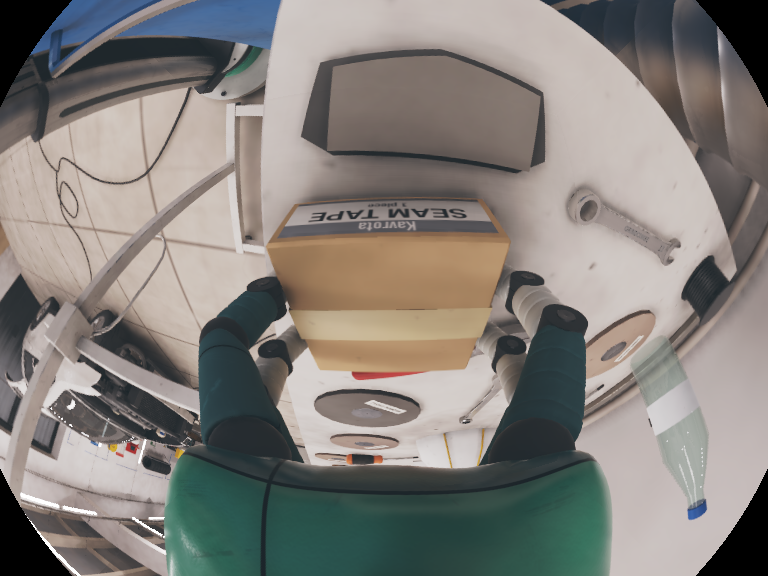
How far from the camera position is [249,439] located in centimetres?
3.8

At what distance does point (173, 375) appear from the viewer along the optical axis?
2564 mm

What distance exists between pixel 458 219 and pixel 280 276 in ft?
0.260

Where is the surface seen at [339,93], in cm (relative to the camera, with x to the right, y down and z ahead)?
(-1.7, -7.4, 7.7)

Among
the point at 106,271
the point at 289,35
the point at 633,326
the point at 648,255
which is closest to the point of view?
the point at 289,35

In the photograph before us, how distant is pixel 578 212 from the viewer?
114 millimetres

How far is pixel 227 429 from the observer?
0.128ft

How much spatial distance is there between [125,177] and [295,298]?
1674 millimetres

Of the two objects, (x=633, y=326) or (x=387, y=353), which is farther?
(x=633, y=326)

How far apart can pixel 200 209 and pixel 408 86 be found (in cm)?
133.7

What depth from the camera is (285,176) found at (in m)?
0.117

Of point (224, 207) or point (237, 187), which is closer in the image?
point (237, 187)

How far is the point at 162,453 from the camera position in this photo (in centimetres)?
637.8

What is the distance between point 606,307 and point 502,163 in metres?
0.201

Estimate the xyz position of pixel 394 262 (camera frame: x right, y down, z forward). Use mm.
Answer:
(4, -10, 98)

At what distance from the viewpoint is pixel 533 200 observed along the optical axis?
0.122 metres

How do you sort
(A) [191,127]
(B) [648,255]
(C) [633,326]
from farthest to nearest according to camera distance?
(A) [191,127], (C) [633,326], (B) [648,255]

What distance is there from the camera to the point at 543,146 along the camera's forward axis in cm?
9.6

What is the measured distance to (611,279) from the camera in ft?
0.519

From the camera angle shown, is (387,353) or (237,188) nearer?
(387,353)

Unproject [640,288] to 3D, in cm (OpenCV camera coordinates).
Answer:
(25.7, 0.1, 16.4)

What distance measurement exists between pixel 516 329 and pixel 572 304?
60mm

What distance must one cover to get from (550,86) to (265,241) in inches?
7.14
